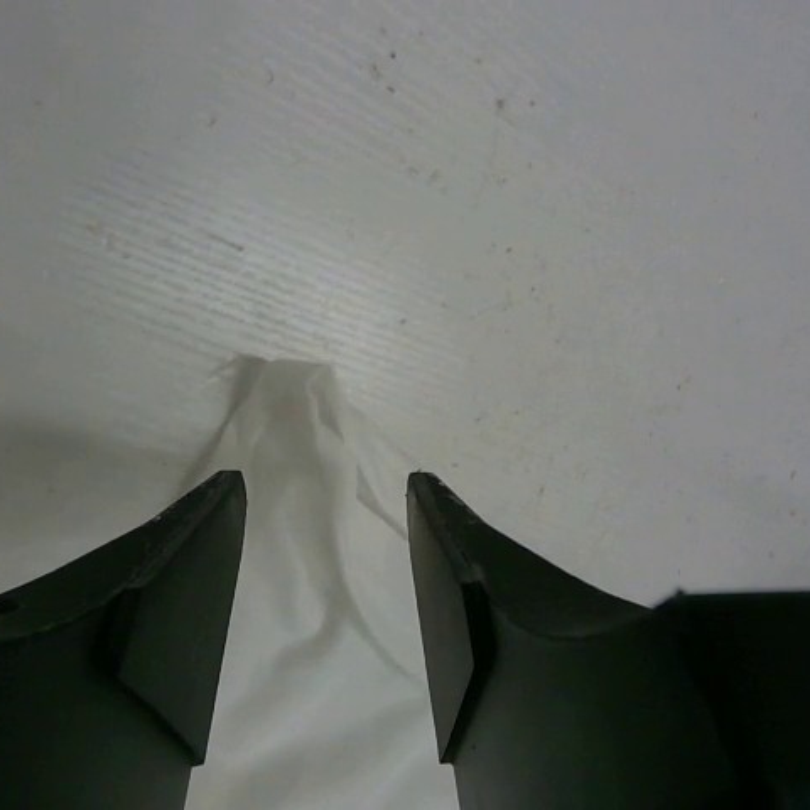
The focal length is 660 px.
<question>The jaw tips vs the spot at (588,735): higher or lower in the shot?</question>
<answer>Higher</answer>
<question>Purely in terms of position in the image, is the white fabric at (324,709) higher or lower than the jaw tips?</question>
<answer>Lower</answer>
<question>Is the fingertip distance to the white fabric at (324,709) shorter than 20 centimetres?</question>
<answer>Yes</answer>
